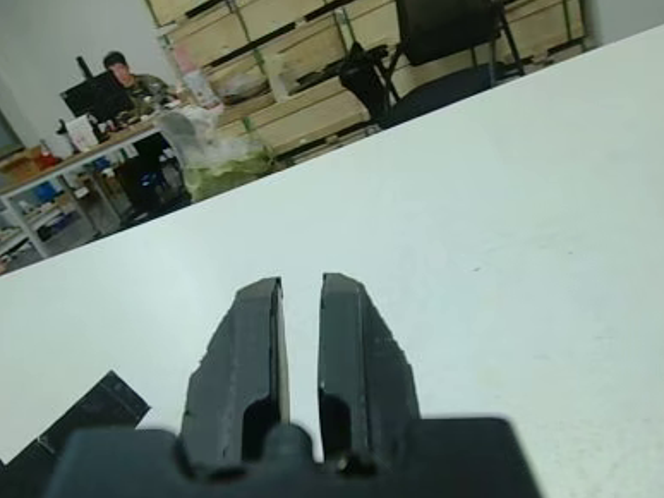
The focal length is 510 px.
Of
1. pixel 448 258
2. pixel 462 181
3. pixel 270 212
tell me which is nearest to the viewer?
pixel 448 258

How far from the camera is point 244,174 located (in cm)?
237.7

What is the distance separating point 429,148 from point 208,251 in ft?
0.815

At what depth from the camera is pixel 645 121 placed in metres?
0.400

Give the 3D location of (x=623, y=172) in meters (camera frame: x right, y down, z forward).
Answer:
(0.186, -0.048, 0.345)

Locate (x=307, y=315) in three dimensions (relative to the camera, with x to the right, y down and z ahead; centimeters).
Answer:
(-1.6, 4.4, 33.4)

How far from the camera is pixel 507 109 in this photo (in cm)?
54.8

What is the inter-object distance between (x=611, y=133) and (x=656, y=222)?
14.3cm

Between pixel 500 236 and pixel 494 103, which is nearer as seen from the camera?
pixel 500 236

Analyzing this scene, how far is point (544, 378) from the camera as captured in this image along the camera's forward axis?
0.215 metres

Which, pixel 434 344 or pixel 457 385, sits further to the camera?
pixel 434 344

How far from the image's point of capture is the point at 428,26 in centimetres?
215.2

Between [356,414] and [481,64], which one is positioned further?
[481,64]

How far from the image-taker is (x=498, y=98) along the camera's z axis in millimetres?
591

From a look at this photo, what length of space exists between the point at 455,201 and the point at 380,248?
2.80 inches

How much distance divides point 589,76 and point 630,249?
328mm

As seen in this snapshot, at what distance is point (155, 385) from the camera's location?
0.325 m

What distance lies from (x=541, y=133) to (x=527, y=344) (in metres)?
0.274

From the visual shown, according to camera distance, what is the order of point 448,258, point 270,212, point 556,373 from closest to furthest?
point 556,373 → point 448,258 → point 270,212

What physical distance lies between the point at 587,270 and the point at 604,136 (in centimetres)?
17.6

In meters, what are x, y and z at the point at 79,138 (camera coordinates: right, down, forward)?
(-1.501, -0.655, 3.049)

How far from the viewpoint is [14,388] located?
40.2cm

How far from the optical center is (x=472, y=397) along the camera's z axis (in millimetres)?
219
